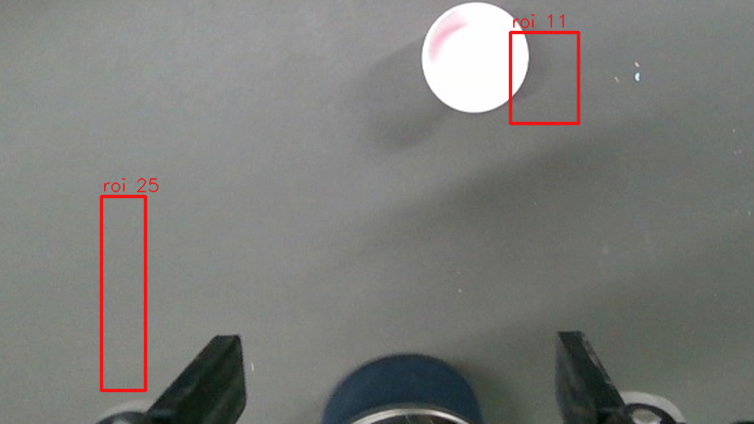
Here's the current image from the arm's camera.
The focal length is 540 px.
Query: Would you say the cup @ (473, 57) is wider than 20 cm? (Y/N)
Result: N
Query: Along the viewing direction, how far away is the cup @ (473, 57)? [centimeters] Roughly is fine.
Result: 41
